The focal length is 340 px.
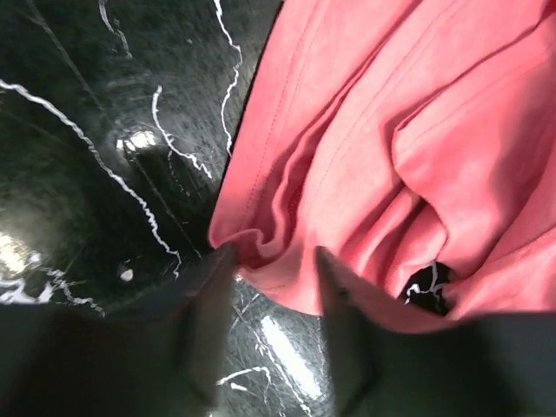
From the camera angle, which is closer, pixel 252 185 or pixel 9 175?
pixel 9 175

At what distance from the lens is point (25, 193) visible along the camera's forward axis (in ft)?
0.38

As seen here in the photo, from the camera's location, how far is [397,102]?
0.17 m

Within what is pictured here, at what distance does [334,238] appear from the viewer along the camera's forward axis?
6.97 inches

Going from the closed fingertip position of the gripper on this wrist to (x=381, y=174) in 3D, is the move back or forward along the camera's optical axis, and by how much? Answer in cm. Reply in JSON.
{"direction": "forward", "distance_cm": 3.2}

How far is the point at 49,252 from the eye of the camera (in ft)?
0.40

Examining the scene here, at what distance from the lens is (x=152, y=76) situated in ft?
0.41

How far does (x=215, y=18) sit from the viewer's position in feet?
0.43

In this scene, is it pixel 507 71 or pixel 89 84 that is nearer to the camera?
pixel 89 84

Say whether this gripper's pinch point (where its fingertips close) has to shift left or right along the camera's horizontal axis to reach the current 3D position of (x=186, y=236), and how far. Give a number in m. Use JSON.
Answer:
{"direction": "left", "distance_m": 0.038}

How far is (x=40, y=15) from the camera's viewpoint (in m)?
0.11

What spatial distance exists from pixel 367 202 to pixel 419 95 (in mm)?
64

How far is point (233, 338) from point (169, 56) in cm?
13.1

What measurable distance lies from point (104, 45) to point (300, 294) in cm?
12.9

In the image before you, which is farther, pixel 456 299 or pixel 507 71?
pixel 456 299

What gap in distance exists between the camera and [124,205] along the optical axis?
0.13 meters

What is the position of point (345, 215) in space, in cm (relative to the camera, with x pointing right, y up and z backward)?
(3.4, -0.2, -17.7)

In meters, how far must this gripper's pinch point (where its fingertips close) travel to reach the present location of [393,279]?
0.07

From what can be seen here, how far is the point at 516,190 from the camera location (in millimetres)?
205

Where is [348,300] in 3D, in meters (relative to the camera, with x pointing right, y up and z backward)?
(0.019, -0.024, -0.093)

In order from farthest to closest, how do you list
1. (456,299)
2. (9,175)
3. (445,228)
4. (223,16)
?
(456,299) > (445,228) > (223,16) > (9,175)

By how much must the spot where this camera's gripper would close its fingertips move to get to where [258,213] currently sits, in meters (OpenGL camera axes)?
(-0.008, 0.019, -0.006)

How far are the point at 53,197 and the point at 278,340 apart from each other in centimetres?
12.8

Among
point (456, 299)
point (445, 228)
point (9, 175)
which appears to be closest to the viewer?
point (9, 175)

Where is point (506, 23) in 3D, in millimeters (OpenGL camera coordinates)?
(133, 111, -196)

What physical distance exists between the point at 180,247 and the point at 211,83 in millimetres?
69

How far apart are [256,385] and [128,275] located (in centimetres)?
9.7
